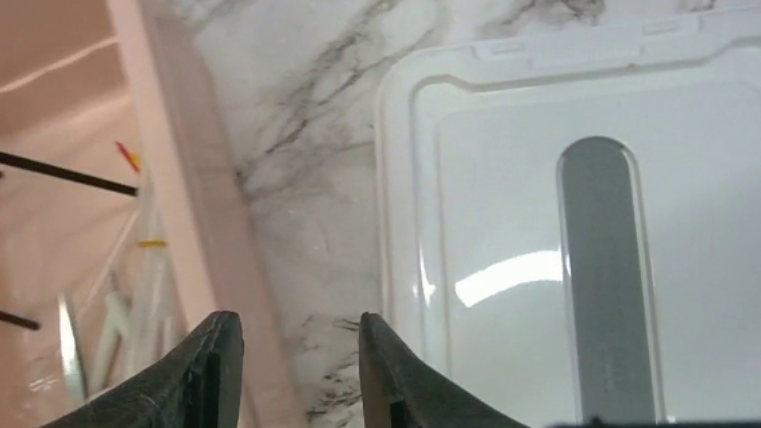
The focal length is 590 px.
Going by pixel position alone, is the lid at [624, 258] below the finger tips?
No.
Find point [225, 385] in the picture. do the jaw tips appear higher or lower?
Higher.
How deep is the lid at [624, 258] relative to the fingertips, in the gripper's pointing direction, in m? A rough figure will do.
0.10 metres.
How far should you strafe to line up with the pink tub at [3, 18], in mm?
155 millimetres left.
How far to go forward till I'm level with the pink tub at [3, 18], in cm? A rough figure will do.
20 centimetres.
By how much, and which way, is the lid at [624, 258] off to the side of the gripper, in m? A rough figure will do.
0.15 metres right.
